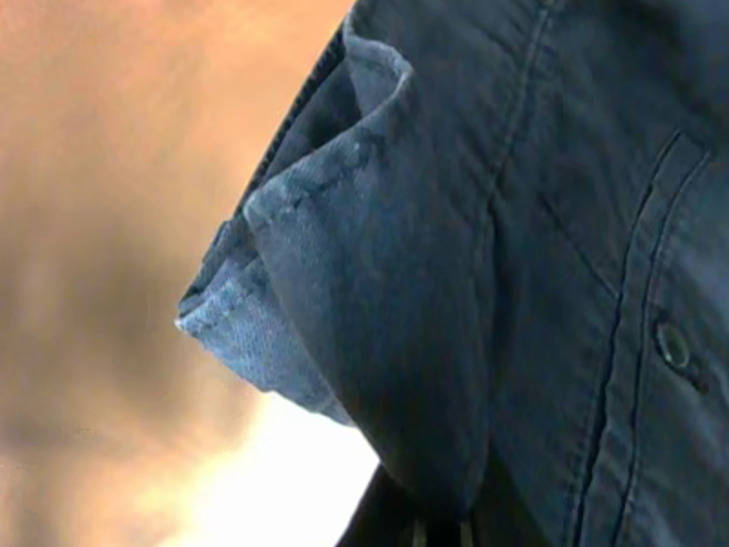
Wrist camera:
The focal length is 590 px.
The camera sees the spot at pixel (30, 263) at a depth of 28.9 cm.
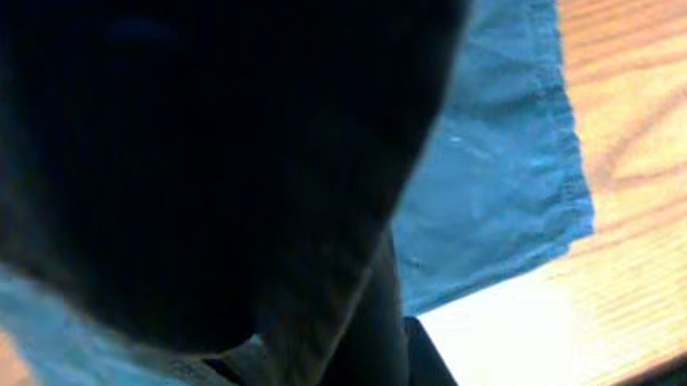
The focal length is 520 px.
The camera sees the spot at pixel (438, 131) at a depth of 24.8 cm.
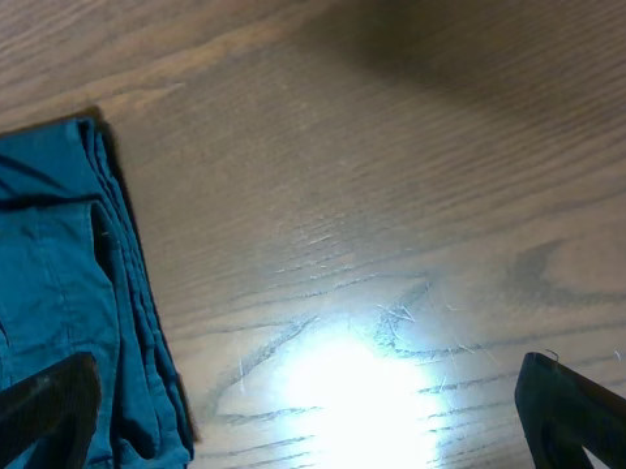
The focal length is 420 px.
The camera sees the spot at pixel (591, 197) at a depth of 25.0 cm.
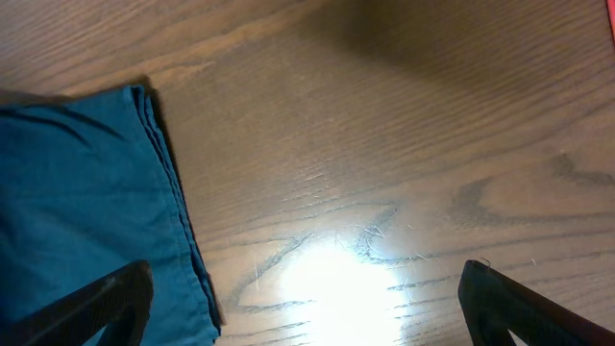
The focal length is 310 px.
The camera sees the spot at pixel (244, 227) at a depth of 30.3 cm.
